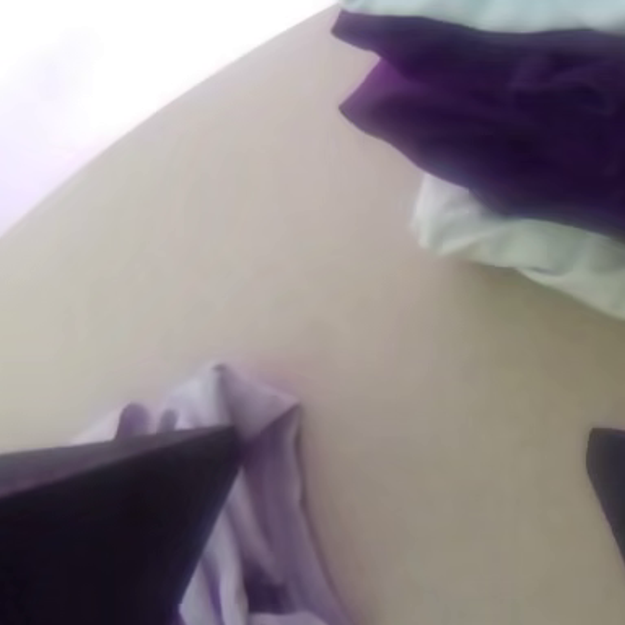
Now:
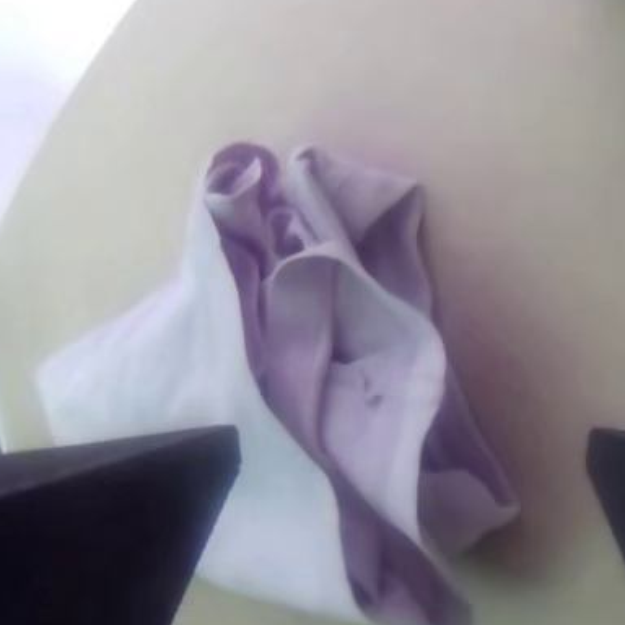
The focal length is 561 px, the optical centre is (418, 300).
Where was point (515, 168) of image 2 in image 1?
[373, 402]
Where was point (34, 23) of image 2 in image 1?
out of view
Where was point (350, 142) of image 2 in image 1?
[249, 364]
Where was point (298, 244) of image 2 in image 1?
hidden
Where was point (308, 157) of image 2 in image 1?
[219, 370]
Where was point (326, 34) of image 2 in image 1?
[242, 264]
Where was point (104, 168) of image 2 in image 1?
[29, 317]
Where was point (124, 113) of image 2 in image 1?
[56, 273]
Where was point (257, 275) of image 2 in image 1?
hidden
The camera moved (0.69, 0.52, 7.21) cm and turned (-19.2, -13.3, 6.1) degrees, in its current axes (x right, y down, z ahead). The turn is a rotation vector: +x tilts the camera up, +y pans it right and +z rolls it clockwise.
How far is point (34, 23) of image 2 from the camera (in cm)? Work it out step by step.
Same point in image 1: out of view, so can't triangulate
Depth by eye: about 44.9 cm
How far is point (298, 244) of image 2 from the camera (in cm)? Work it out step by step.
Same point in image 1: hidden, so can't triangulate
Depth by eye: about 19.8 cm
